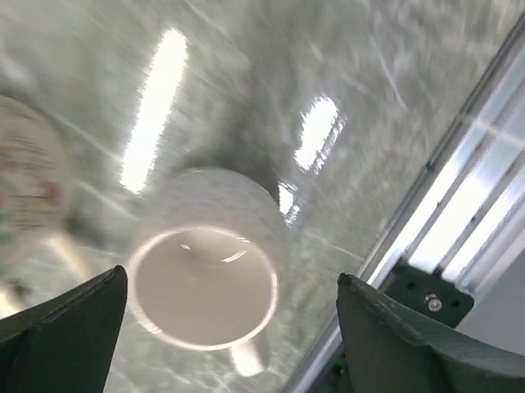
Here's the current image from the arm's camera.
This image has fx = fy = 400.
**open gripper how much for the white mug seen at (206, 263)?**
7.7 cm.

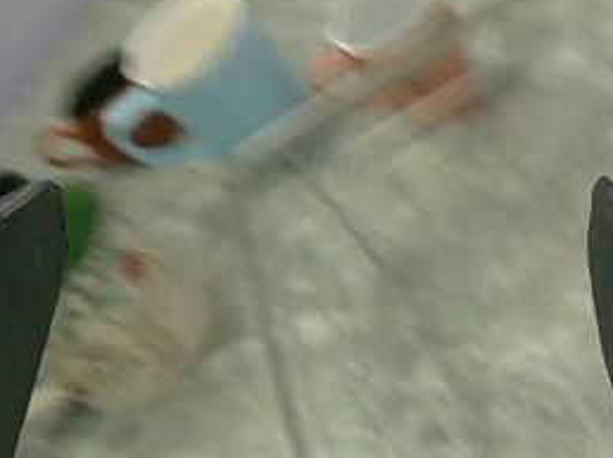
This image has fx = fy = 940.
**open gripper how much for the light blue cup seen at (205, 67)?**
11.8 cm.

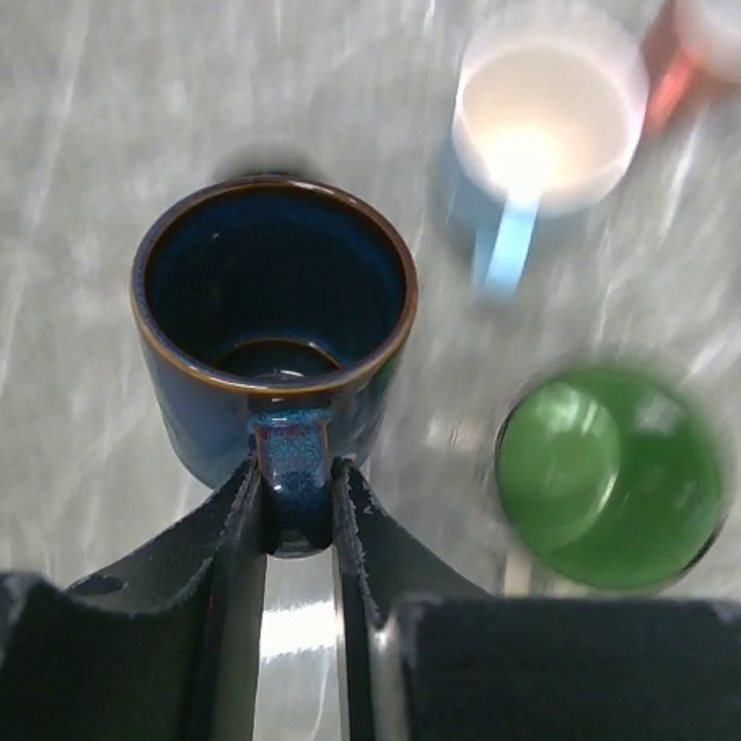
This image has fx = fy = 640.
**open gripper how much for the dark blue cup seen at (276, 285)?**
5.8 cm.

